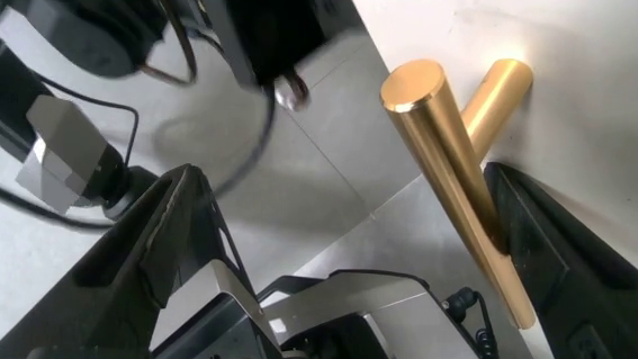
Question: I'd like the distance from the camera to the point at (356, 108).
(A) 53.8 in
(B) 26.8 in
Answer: (B)

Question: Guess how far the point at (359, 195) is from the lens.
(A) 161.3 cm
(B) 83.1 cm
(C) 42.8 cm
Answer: (B)

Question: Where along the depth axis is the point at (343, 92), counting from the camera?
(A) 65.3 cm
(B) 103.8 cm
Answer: (A)

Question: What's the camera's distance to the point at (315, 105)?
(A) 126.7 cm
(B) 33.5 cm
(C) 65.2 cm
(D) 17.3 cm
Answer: (C)

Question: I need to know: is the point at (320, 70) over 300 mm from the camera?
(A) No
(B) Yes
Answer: (B)

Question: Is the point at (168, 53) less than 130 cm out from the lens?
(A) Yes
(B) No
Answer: (A)

